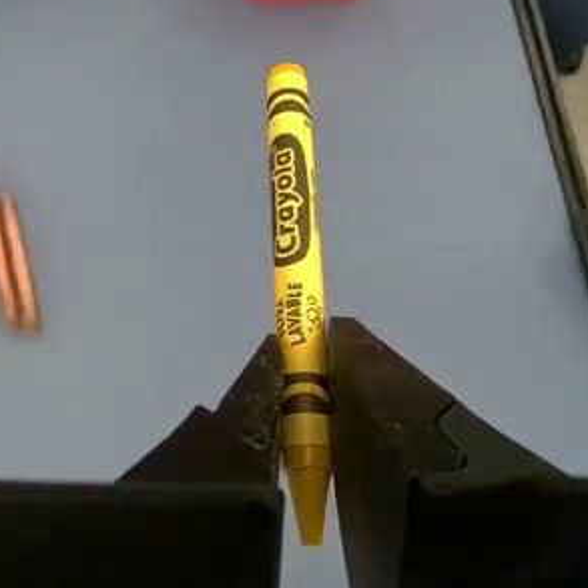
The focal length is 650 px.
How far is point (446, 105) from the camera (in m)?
0.473
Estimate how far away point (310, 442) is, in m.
0.090
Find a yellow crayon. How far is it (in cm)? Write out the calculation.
Position in the image: (289, 233)
Endpoints: (288, 64), (312, 545)
Apparent span = √((312 - 288)² + (545 - 64)²) = 482 px
Real span ≈ 8.3 cm
Distance = focal length · real span / apparent span = 650 · 8.3 / 482 = 11.2 cm
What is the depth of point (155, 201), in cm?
41.8
